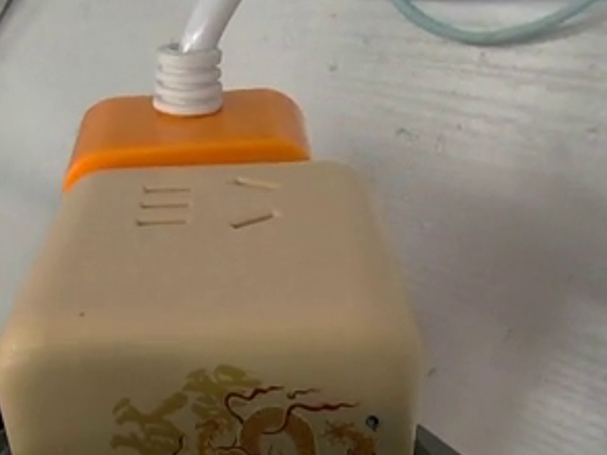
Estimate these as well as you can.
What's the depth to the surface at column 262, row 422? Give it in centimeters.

10.5 cm

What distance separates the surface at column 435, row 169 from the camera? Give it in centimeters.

24.2 cm

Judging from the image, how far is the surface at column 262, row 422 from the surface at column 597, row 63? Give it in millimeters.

148 mm

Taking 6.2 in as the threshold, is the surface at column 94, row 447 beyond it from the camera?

No

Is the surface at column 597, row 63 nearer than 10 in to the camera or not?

Yes

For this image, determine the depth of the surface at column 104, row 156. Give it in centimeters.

14.8 cm

